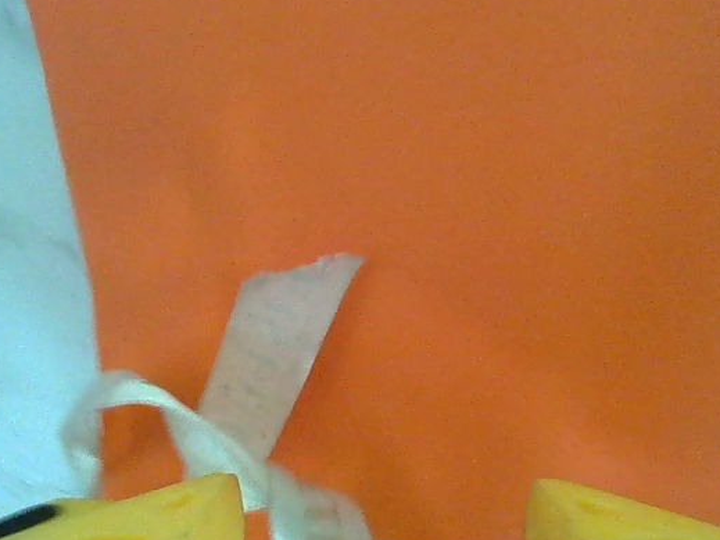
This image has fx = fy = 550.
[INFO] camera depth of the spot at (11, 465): 28 centimetres.
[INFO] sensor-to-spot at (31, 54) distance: 26 centimetres.
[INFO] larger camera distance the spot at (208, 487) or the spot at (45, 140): The spot at (45, 140).
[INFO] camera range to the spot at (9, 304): 28 centimetres.
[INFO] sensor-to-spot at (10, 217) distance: 27 centimetres.
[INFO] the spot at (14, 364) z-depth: 28 centimetres.
